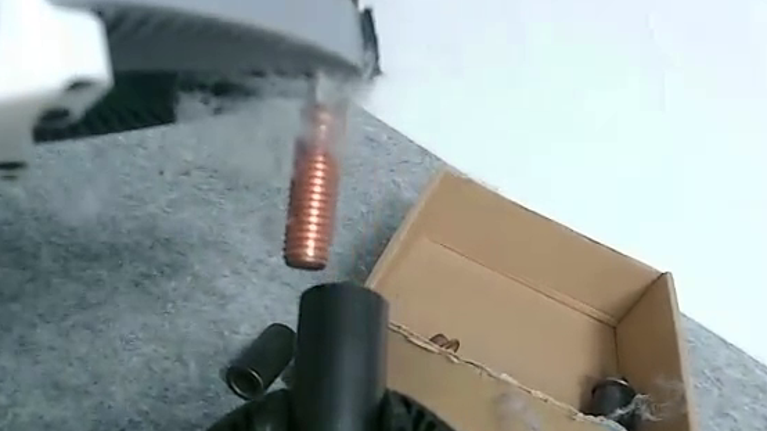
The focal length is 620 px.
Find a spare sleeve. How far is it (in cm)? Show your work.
Position in the image: (258, 359)
Opposite edges: (248, 347), (277, 376)
Size in pixels = √((277 - 248)² + (376 - 347)²) = 41 px
True size ≈ 1.8 cm
Distance from the camera = focal length · true size / size in pixels = 620 · 1.8 / 41 = 27.2 cm
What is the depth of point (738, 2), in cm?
36.5
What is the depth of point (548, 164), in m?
0.460
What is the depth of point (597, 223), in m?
0.456
